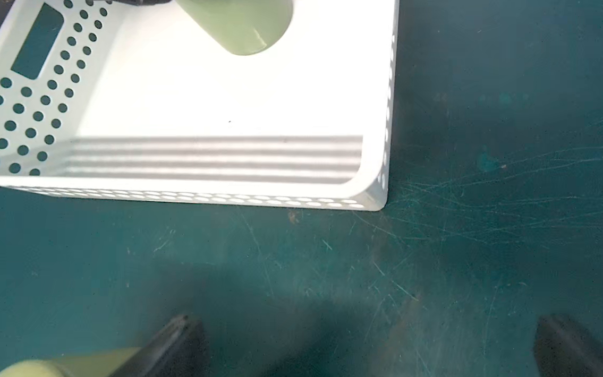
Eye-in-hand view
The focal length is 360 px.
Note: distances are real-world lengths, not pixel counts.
Compute the norm of the vector from pixel [199, 327] to pixel [596, 148]. Tell me briefly. About 0.243 m apart.
So how far away from us is pixel [470, 56] in this picture? Tell me briefly. 0.248 m.
Range to pixel [463, 260]? Answer in a sentence. It's about 0.219 m away.
how far away is pixel [494, 243] from the camera in this shot
Answer in a sentence. It's 0.213 m away.
What's the distance to pixel [199, 327] from the camera position? Tell me briefly. Around 0.096 m.
